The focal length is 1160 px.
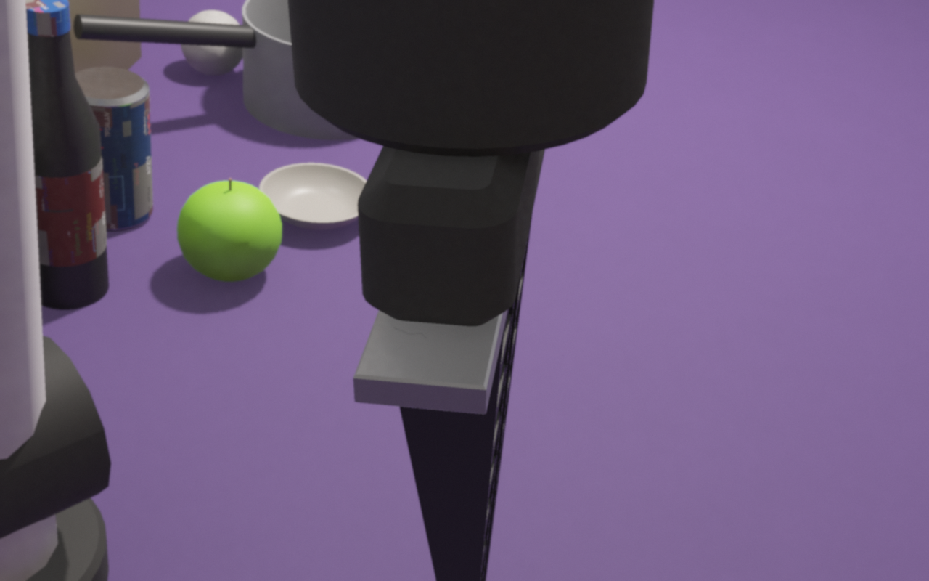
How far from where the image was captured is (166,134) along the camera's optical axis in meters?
1.117

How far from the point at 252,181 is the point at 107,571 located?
0.472 meters

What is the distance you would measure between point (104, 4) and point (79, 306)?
383 mm

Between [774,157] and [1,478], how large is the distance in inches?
35.51

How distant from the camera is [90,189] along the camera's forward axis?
0.836 meters

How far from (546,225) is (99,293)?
0.401m

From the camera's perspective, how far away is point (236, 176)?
106.9cm

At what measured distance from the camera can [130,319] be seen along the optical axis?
2.887 feet

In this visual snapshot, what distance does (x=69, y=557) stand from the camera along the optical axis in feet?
2.122

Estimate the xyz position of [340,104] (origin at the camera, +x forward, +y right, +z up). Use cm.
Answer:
(20.2, -2.2, 3.2)

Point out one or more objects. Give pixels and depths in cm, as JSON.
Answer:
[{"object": "can", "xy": [122, 143], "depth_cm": 92.5}]

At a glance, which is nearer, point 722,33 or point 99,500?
point 99,500

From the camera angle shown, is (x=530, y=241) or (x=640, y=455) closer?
(x=640, y=455)

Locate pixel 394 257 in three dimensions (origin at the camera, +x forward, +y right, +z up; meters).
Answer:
(0.195, -0.012, 0.006)

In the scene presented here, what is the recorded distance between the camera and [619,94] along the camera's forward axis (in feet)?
0.673

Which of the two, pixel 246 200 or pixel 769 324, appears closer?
pixel 246 200

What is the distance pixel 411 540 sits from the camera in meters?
0.735

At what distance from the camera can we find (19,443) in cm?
57.7
